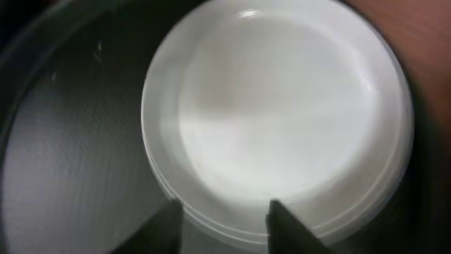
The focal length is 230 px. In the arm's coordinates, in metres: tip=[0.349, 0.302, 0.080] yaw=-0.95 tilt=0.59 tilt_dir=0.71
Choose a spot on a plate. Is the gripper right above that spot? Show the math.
Plate: at (282, 112)
Where the gripper would land: (230, 188)
Offset right in the image ≈ 0.042 m
Offset up in the image ≈ 0.059 m
Image right, in the arm's axes = (cos(yaw), sin(yaw)) = (cos(-0.95), sin(-0.95)) = (0.582, -0.813)
Image up, in the arm's axes = (-sin(yaw), cos(yaw)) = (0.813, 0.582)
Move = offset right × image right + offset up × image up = 0.042 × (0.582, -0.813) + 0.059 × (0.813, 0.582) = (0.072, 0.000) m
New position = tip + move = (0.349, 0.302) + (0.072, 0.000) = (0.421, 0.302) m
Length of the move = √(0.072² + 0.000²) = 0.072 m
Lined up (within 0.02 m)? 0.072 ≥ 0.02, so no
